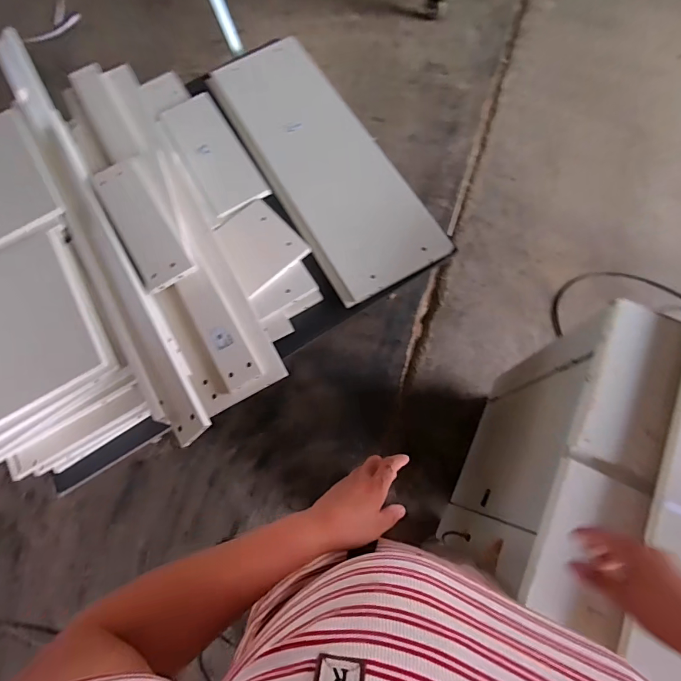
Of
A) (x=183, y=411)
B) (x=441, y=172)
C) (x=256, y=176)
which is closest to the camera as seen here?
(x=183, y=411)

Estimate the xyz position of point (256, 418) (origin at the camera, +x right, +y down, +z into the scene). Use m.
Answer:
(-0.320, 0.298, 1.489)

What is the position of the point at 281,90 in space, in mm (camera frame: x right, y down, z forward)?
(-200, -856, 1333)

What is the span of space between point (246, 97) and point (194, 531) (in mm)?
1519

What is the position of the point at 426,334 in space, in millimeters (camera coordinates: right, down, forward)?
(352, -25, 1594)

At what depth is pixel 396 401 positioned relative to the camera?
1.512m

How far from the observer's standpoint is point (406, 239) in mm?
1107

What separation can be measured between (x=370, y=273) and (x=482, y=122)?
59.07 inches

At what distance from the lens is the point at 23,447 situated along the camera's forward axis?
967 millimetres

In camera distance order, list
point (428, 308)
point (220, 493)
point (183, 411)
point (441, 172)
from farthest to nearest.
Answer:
point (441, 172), point (428, 308), point (220, 493), point (183, 411)

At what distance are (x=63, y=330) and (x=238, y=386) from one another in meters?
0.525

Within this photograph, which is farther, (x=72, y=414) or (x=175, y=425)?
(x=72, y=414)

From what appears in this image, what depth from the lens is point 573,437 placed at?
2.229 feet

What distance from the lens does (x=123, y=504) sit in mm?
1469

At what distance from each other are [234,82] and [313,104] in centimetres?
29.9

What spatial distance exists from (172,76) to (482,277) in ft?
4.501

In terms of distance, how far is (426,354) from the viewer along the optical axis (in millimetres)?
1572

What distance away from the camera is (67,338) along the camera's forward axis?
1020 millimetres

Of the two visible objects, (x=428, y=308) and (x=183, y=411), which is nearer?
(x=183, y=411)

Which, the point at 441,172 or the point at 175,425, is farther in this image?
the point at 441,172

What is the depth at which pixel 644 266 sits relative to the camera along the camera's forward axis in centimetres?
175.6

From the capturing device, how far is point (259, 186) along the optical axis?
47.86 inches

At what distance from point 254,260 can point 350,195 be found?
1.152ft
